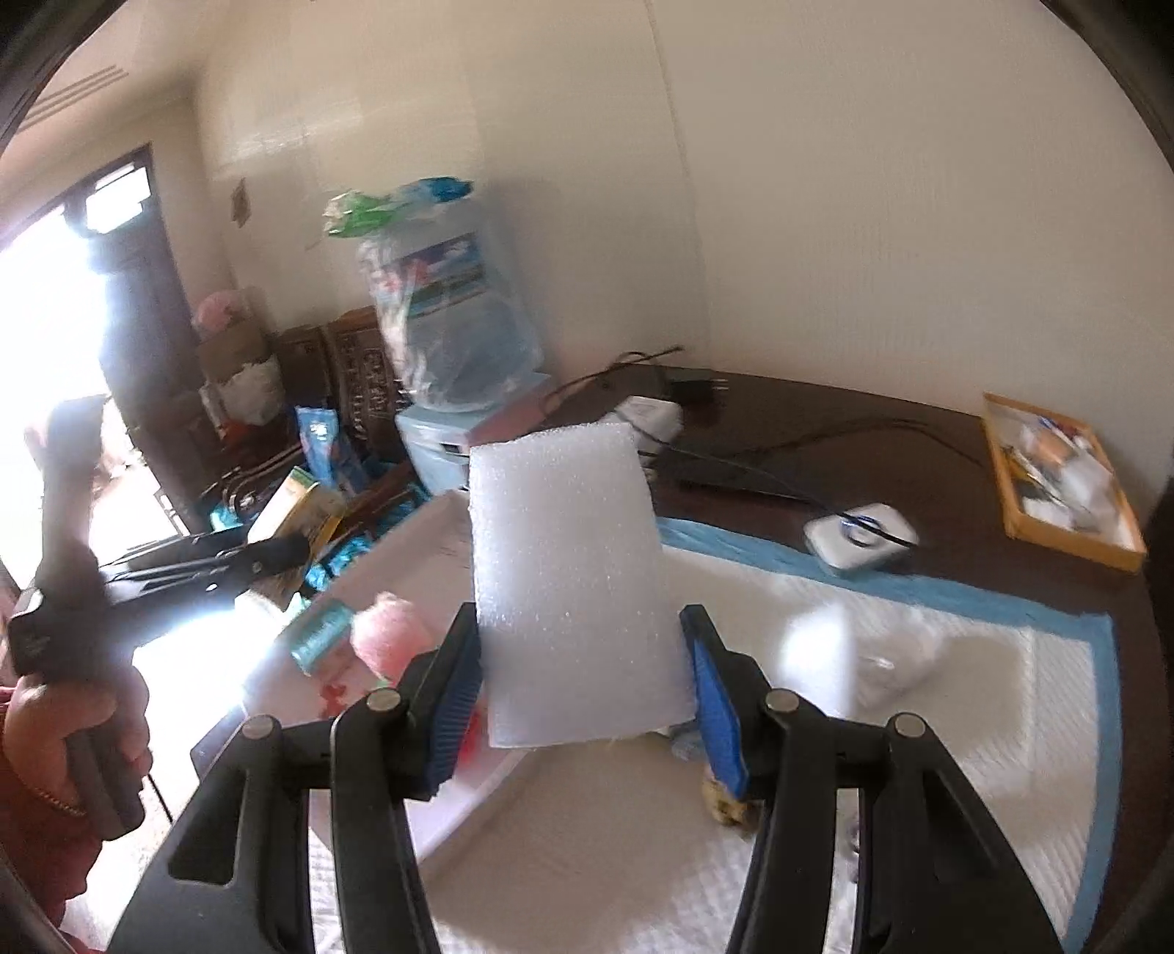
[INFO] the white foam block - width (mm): 53
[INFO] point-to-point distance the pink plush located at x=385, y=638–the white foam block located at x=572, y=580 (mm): 251
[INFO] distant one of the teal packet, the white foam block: teal packet
